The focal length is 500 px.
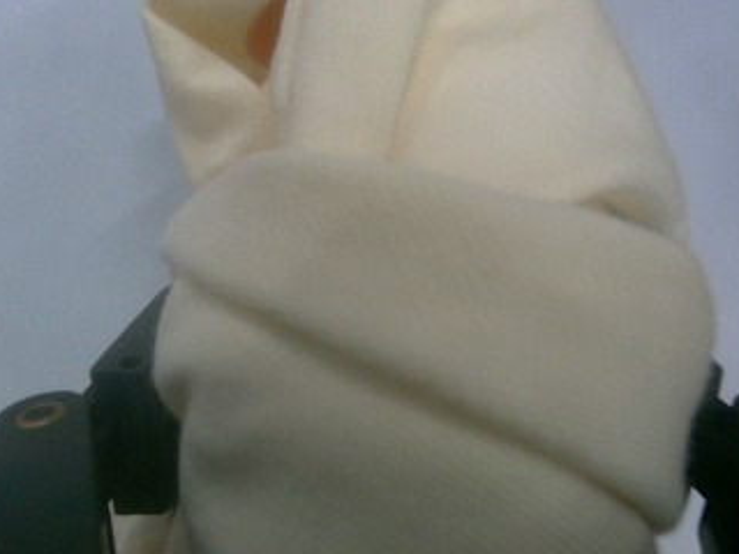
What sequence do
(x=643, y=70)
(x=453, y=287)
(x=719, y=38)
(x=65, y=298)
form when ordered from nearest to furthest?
(x=453, y=287)
(x=65, y=298)
(x=643, y=70)
(x=719, y=38)

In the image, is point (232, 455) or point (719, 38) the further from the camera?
point (719, 38)

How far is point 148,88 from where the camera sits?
16.2 cm

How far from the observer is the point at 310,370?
6.3 centimetres

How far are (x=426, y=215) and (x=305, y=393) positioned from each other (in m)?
0.027

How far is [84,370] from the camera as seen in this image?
0.125 meters

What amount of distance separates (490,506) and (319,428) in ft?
0.071

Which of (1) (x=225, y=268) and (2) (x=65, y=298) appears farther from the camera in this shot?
(2) (x=65, y=298)

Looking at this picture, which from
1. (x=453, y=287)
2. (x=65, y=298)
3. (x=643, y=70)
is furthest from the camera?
(x=643, y=70)

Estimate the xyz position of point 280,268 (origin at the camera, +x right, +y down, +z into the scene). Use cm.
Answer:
(-1.2, -0.1, 6.5)

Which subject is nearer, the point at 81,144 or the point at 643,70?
the point at 81,144

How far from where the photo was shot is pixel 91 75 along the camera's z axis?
156 mm

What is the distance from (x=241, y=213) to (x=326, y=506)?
0.040 meters

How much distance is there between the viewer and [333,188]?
6.3 centimetres

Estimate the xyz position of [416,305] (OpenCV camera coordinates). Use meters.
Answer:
(0.006, 0.003, 0.061)

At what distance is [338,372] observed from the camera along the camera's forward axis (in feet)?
0.205

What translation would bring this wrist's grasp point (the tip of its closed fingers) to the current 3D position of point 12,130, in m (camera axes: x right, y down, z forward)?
(-0.106, -0.051, 0.026)

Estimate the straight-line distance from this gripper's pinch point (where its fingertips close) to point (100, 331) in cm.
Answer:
7.6

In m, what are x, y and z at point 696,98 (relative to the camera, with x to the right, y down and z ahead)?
(0.173, -0.095, 0.280)

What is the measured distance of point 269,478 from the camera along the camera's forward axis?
65mm

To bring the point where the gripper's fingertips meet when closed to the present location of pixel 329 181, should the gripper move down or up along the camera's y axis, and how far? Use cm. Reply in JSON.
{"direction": "up", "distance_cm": 2.0}

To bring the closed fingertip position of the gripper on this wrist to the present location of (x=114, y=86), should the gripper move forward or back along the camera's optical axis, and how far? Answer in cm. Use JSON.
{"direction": "forward", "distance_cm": 4.3}

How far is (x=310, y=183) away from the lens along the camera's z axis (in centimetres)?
6.4

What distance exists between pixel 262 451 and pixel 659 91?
0.288 m

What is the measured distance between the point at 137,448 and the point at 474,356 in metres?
0.053

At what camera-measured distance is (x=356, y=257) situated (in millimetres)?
63
